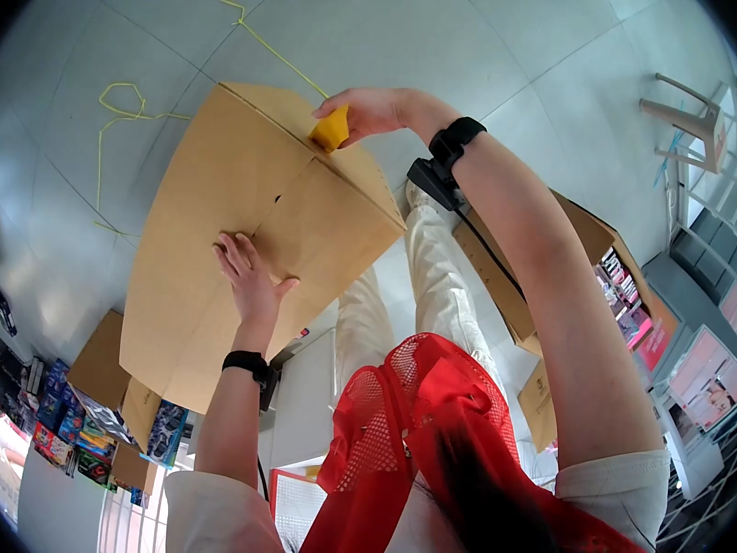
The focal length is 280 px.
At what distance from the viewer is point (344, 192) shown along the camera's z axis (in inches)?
14.67

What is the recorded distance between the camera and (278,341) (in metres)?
0.521

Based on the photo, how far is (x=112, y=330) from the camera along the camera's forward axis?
1052mm

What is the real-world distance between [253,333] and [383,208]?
9.84 inches

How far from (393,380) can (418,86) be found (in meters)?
0.846

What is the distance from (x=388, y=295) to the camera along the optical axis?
1414 mm

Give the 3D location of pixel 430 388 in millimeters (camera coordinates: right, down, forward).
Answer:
(82, 148, 347)

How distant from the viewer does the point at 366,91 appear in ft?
0.832

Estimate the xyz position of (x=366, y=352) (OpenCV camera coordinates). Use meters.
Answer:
(-0.005, 0.167, 0.607)

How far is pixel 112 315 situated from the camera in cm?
100.8

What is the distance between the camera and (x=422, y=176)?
0.985ft

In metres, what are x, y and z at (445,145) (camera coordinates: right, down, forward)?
(0.075, -0.126, 0.245)

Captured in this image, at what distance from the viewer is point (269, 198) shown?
371 mm

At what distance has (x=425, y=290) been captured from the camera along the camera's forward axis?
2.213 feet

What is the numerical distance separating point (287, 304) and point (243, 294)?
0.108m
